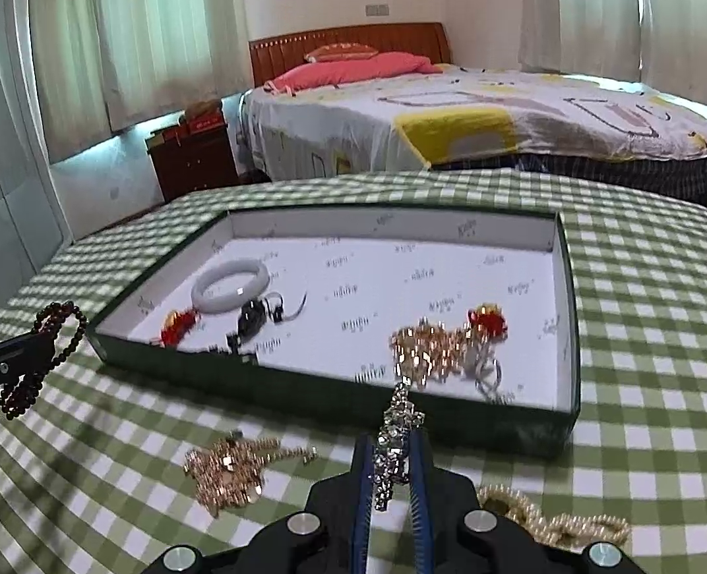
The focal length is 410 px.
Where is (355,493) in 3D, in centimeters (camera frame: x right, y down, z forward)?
(0.0, 4.6, 8.3)

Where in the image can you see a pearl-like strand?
(561,523)

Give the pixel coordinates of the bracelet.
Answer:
[22,395]

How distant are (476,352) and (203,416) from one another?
6.32 inches

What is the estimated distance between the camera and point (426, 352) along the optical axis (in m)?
0.22

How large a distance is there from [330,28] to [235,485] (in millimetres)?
2781

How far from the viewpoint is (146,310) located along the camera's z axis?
12.69 inches

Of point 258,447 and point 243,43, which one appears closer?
point 258,447

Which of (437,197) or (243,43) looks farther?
(243,43)

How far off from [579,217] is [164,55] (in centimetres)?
249.4

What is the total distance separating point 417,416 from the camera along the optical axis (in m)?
0.13

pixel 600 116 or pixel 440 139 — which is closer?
pixel 440 139

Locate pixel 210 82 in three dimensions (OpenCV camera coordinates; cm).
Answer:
(-87.6, -126.6, 212.6)

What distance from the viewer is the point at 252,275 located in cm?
34.7

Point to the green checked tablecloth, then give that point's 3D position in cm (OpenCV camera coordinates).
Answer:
(700, 421), at (18.6, 6.5, 14.8)

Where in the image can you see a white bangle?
(231, 286)

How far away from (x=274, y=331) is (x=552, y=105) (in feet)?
2.79

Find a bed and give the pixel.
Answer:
[469,118]

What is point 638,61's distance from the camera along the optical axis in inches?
48.62

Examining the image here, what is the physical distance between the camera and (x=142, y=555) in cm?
14.1

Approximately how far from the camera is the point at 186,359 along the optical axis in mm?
214

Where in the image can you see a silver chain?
(396, 441)

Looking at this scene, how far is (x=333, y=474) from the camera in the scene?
17.2cm
